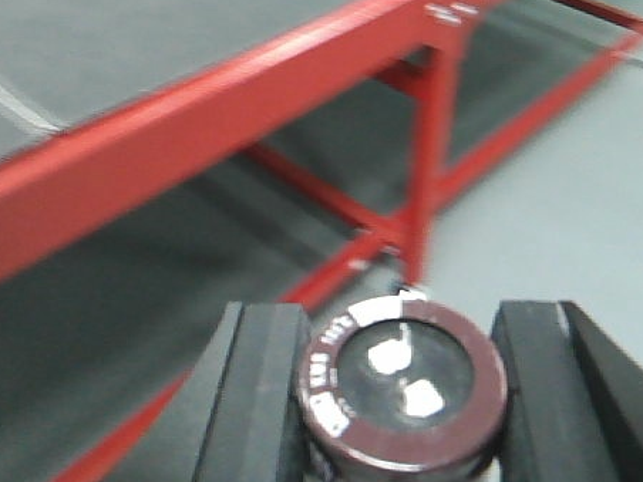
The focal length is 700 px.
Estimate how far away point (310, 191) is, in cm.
156.8
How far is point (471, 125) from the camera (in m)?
1.946
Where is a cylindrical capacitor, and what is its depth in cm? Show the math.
Location: (401, 378)
Endpoints: (303, 411), (504, 411)
Size in the image = 504 - 303 = 201 px
Real size ≈ 2.7 cm
Distance from the camera = focal length · real size / size in the image = 700 · 2.7 / 201 = 9.4 cm
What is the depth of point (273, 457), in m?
0.086
